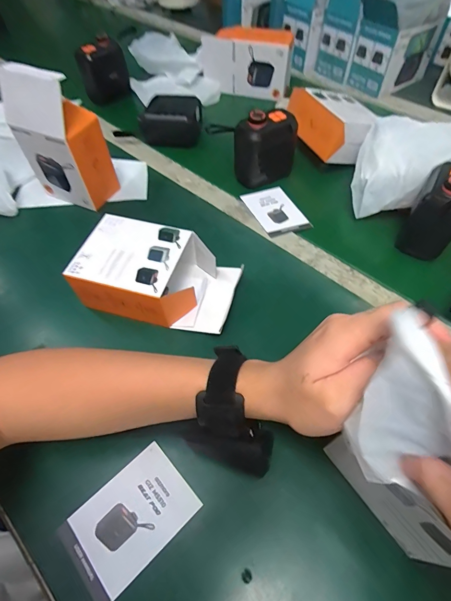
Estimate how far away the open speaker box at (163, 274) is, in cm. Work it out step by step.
Opposite edges: (74, 256), (234, 295)
True size ≈ 19.2 cm
Size in pixels = √((234 - 74)² + (295 - 256)²) = 165 px
Focal length ≈ 330 px
Distance from the camera = focal length × true size / size in pixels = 330 × 19.2 / 165 = 38.4 cm
